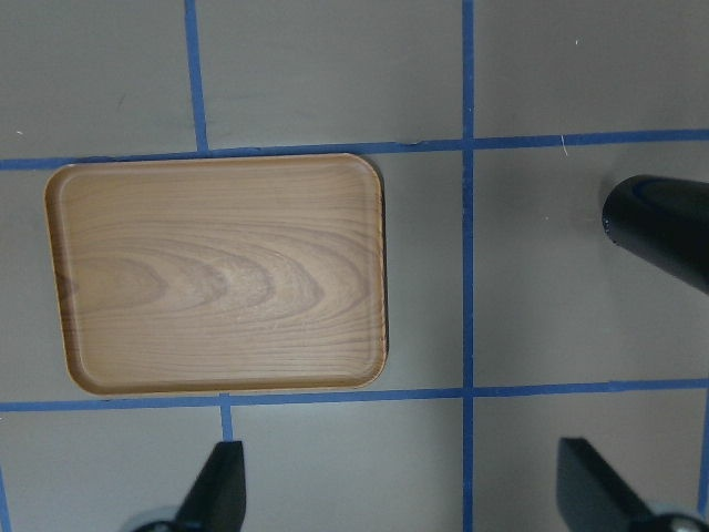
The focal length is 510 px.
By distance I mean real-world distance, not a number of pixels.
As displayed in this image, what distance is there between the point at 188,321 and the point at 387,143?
25.5cm

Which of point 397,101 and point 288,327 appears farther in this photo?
point 288,327

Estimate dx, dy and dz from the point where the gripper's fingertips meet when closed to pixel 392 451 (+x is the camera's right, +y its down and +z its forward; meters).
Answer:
(0.022, 0.131, 0.361)

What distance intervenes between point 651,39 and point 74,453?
681 mm

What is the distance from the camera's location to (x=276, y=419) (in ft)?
1.694

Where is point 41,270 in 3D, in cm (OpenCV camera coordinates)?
(-30.5, 0.6, 49.0)

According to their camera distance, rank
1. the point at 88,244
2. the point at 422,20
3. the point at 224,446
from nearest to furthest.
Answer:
the point at 224,446 → the point at 422,20 → the point at 88,244

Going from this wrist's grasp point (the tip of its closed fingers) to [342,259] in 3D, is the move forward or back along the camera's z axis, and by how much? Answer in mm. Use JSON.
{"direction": "forward", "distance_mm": 325}

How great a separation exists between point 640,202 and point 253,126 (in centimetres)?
33.5

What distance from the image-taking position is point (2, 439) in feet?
1.711

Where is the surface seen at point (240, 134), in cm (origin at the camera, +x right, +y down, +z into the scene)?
(-10.8, -11.9, 46.8)

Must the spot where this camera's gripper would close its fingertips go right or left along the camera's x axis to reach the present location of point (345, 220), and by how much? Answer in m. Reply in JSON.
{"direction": "left", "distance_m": 0.025}

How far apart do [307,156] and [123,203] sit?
0.583 ft

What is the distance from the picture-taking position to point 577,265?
0.487 metres

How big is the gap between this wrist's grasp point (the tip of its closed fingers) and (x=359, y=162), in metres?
0.344

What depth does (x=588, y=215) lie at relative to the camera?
47.9 centimetres

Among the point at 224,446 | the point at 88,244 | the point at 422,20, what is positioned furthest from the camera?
the point at 88,244

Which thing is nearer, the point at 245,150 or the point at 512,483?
the point at 245,150

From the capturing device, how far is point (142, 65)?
1.504 ft

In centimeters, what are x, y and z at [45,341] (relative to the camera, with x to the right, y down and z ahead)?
(-30.8, 7.6, 50.2)

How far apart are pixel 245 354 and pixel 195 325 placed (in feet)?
0.183

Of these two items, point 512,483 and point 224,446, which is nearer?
point 224,446

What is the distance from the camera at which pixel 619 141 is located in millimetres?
467

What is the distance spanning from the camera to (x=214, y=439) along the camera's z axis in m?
0.520

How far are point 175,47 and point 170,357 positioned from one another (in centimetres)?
29.0

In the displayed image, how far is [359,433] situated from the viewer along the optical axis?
51.8 centimetres

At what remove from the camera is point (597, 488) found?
0.122 meters
